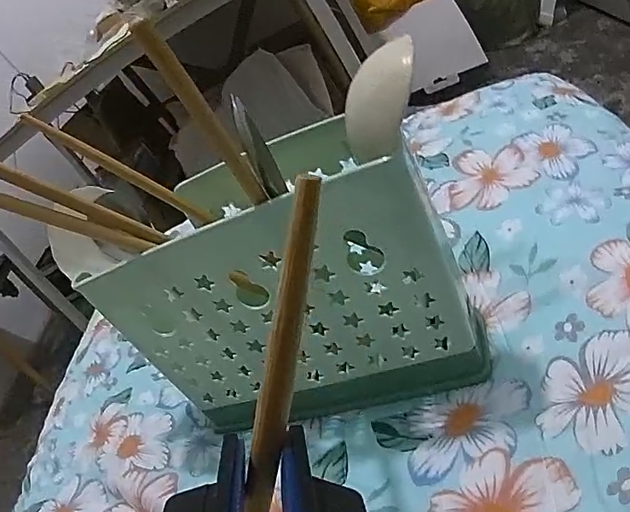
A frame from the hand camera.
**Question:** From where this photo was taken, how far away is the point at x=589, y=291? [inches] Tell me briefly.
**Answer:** Seen from the camera, the point at x=589, y=291 lies at a depth of 10.4 in.

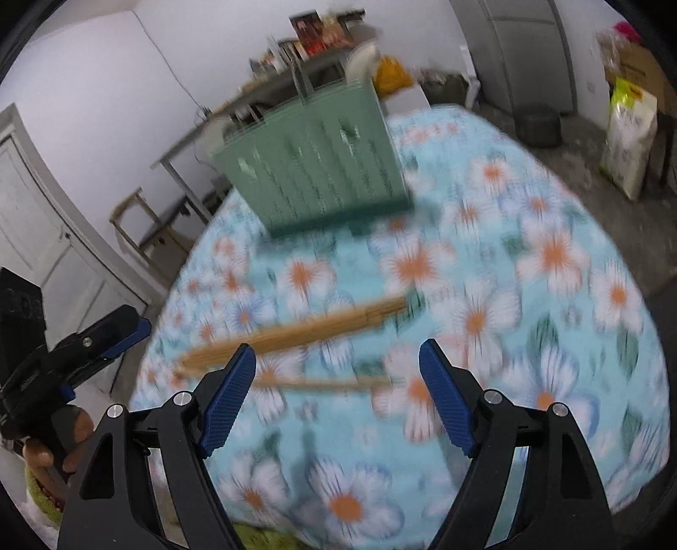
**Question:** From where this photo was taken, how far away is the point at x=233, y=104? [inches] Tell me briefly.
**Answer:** Seen from the camera, the point at x=233, y=104 lies at a depth of 34.2 in.

